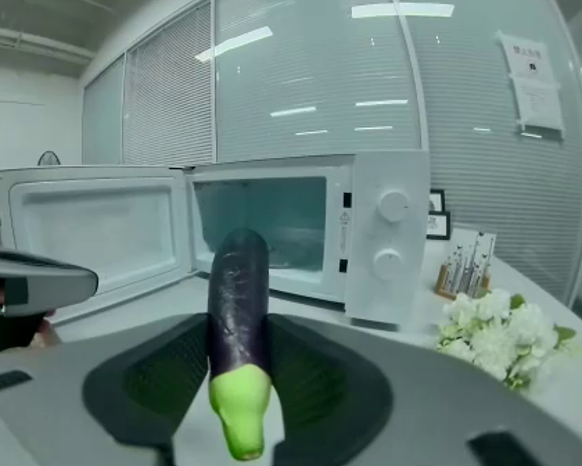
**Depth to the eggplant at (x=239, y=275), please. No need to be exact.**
Approximately 12 cm.

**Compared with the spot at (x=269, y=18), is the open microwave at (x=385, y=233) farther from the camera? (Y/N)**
N.

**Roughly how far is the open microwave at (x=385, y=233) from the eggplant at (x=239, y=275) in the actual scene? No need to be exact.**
Approximately 22 cm.

